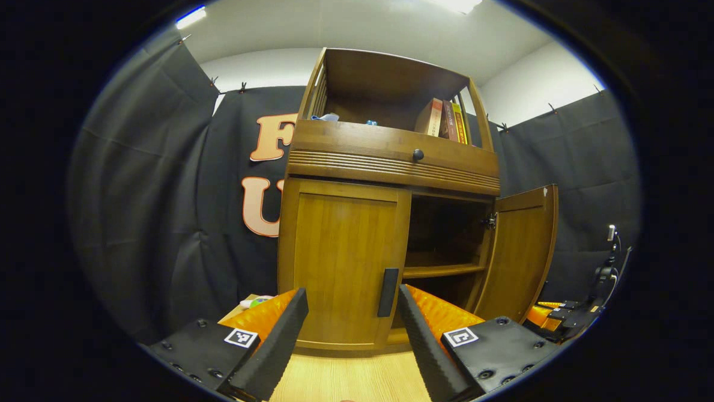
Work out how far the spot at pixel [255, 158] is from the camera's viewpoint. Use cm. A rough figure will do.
Estimated at 89 centimetres.

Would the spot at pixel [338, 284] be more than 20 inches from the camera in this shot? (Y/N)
N

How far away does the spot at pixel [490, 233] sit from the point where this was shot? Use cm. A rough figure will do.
It's about 45 centimetres away.

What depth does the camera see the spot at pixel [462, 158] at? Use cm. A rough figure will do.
It's roughly 44 centimetres from the lens.

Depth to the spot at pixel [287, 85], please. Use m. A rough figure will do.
About 1.02 metres.

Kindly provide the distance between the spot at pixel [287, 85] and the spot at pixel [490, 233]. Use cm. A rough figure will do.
Around 143 centimetres, point to point.

